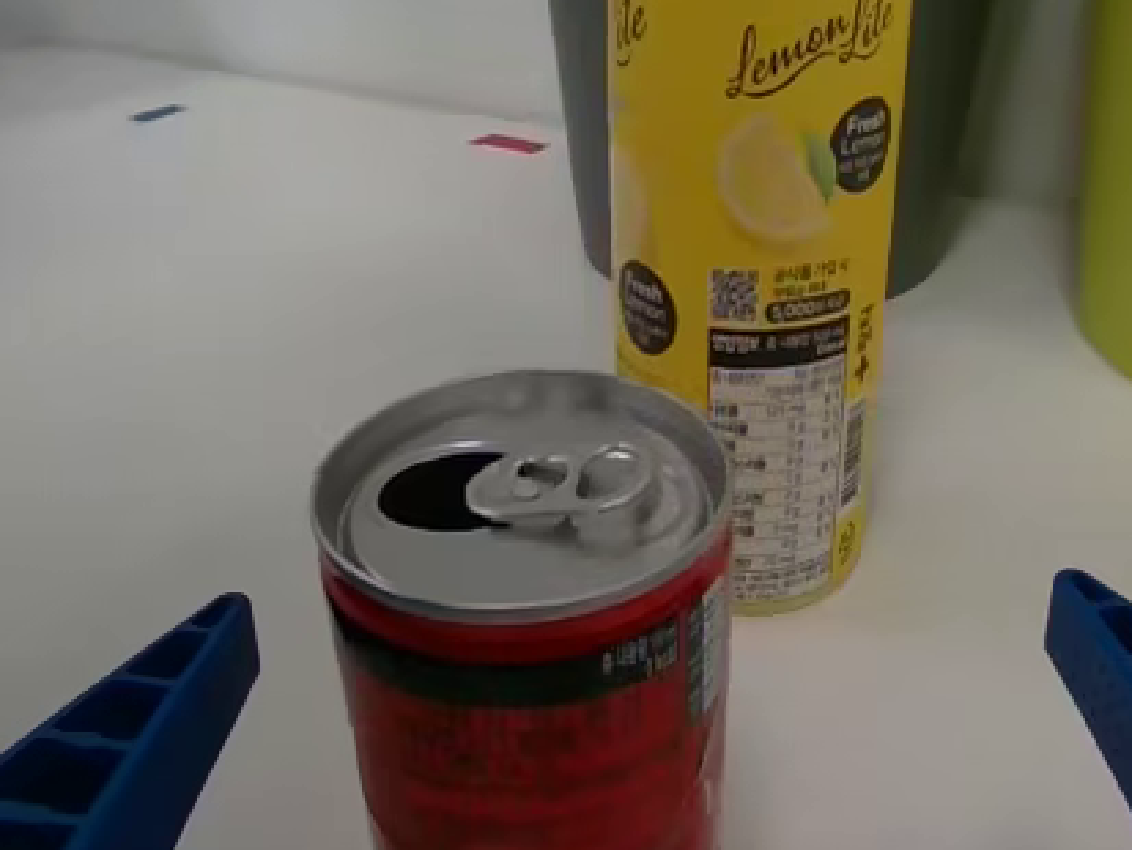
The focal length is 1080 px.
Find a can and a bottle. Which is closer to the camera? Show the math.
Can: at (533, 632), depth ≈ 11.5 cm
Bottle: at (760, 4), depth ≈ 19.5 cm
Depths: 11.5 < 19.5
Closer to the camera: can
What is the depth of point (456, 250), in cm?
46.7
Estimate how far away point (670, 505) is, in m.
0.133
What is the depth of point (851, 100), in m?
0.208
